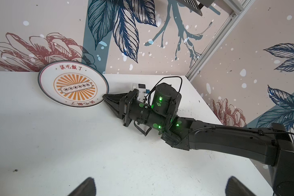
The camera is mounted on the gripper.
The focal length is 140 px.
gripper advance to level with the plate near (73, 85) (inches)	13.7
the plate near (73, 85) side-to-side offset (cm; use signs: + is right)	-26.5
